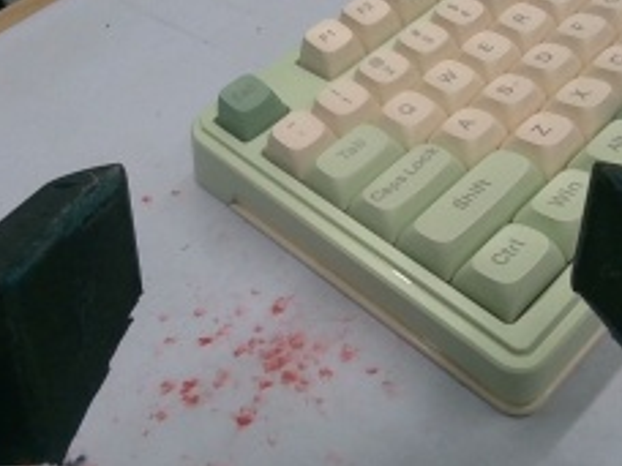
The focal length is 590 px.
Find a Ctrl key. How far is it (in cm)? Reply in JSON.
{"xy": [514, 268], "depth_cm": 13.8}
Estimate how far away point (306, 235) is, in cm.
17.6
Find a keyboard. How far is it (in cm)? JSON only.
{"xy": [615, 36], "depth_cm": 18.9}
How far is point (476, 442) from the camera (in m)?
0.142
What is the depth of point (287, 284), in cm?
18.7
